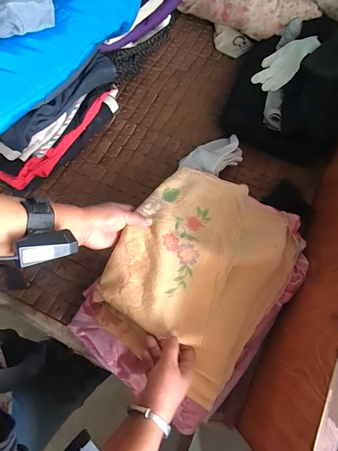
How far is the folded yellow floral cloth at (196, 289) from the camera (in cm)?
49.9
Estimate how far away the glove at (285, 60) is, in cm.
68.2
